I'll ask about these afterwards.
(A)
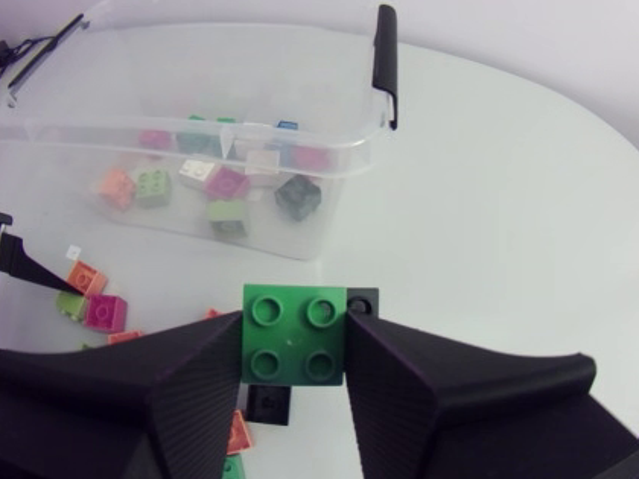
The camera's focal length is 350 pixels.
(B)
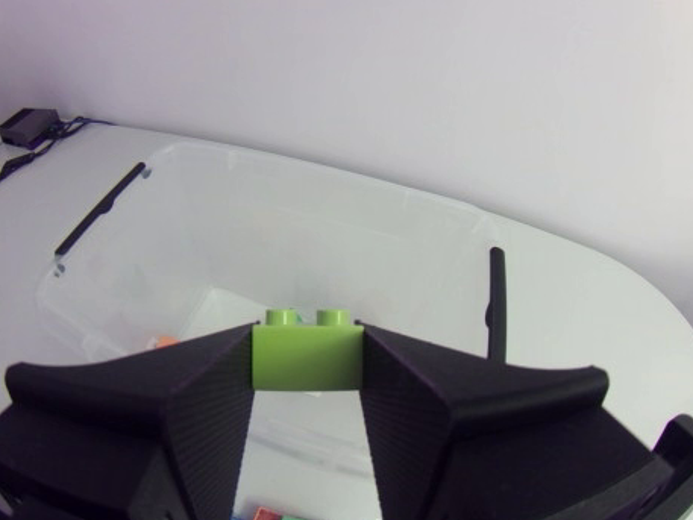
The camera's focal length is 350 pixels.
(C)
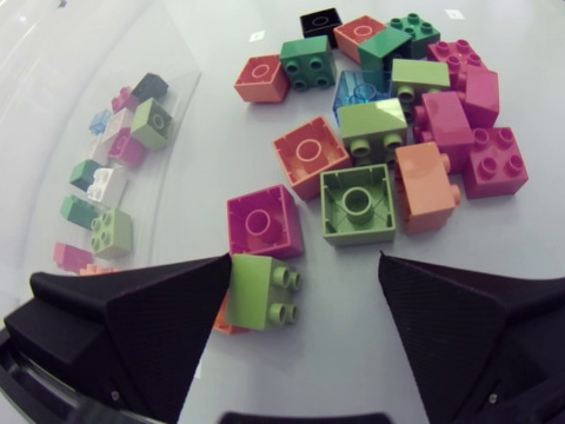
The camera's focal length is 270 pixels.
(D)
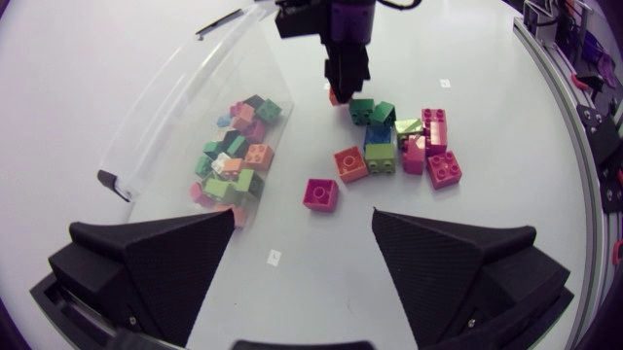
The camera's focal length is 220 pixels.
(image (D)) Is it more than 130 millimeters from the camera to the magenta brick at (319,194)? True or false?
true
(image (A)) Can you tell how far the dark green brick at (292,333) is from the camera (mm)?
100
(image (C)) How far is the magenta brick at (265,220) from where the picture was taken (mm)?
133
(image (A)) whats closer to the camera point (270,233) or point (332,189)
point (332,189)
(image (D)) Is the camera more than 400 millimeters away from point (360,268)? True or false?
false
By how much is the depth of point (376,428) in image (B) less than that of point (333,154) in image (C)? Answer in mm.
55
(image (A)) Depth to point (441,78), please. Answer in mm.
442
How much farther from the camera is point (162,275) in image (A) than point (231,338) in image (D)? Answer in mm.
97
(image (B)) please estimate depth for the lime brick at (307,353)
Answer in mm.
93
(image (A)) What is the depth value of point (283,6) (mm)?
239
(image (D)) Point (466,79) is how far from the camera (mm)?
256
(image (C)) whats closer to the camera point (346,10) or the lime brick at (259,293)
lime brick at (259,293)
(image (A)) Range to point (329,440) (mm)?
238
